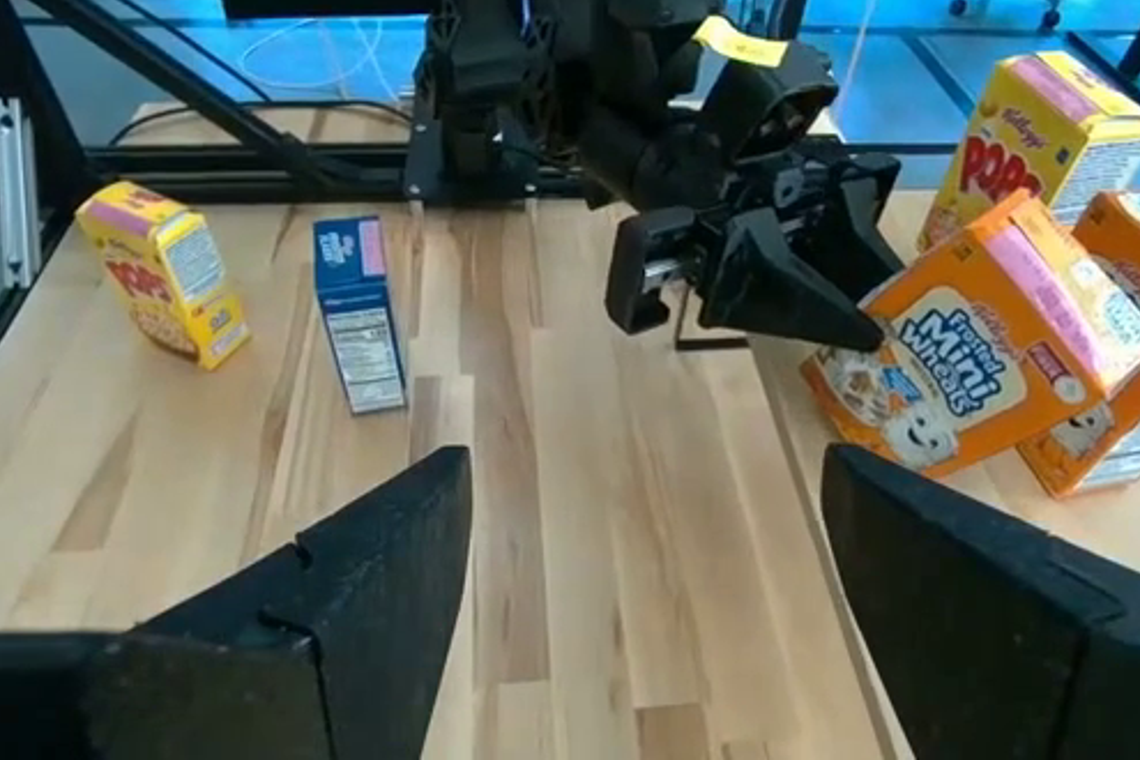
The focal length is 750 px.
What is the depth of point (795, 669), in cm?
42.7
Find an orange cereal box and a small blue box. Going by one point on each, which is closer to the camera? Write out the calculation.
Orange cereal box: at (1019, 337), depth ≈ 26.0 cm
Small blue box: at (353, 295), depth ≈ 45.6 cm
Depths: 26.0 < 45.6
Closer: orange cereal box
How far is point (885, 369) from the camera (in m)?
0.316
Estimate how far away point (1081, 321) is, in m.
0.251
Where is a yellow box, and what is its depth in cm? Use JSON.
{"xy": [1060, 139], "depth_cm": 34.6}
